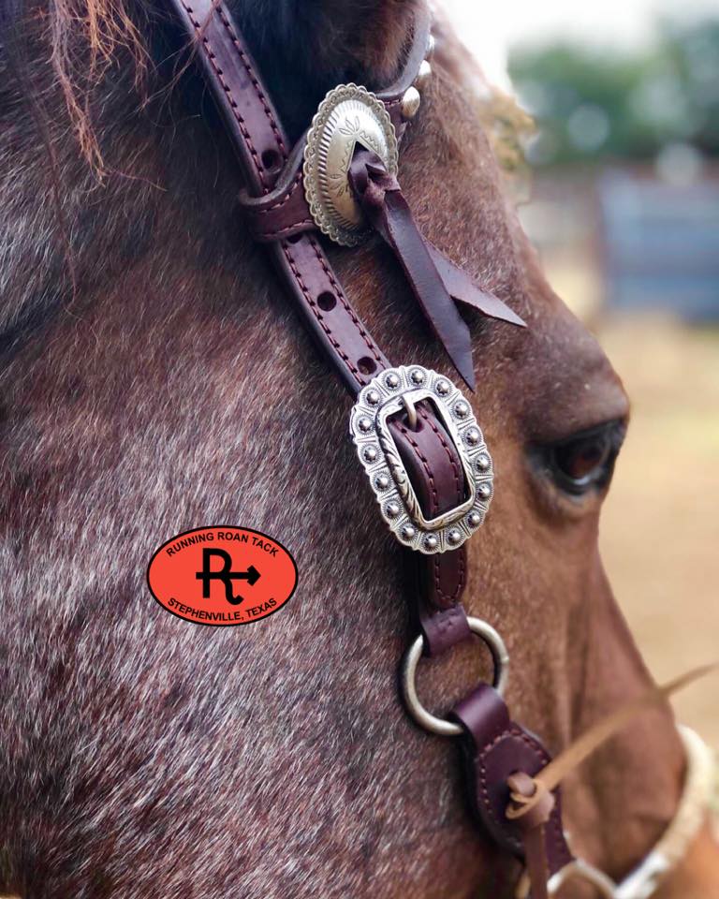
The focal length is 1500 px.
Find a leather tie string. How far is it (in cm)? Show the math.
Pixel: (421, 260)
Endpoints: (356, 152), (474, 388)
Span in the image = √((474 - 356)² + (388 - 152)²) = 264 px
Real span ≈ 8.2 cm
Depth = focal length · real span / span in the image = 1500 · 8.2 / 264 = 46.6 cm
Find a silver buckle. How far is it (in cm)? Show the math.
Pixel: (394, 470)
Endpoints: (390, 369), (450, 549)
Span in the image = √((450 - 390)² + (549 - 369)²) = 190 px
Real span ≈ 5.8 cm
Depth = focal length · real span / span in the image = 1500 · 5.8 / 190 = 45.8 cm
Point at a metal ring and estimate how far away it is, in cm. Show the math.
Pixel: (412, 677)
Endpoints: (408, 711), (501, 638)
Span in the image = √((501 - 408)² + (711 - 638)²) = 118 px
Real span ≈ 3.8 cm
Depth = focal length · real span / span in the image = 1500 · 3.8 / 118 = 48.3 cm
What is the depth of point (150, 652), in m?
0.456
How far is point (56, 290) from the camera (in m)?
0.456
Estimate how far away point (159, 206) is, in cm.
46.6
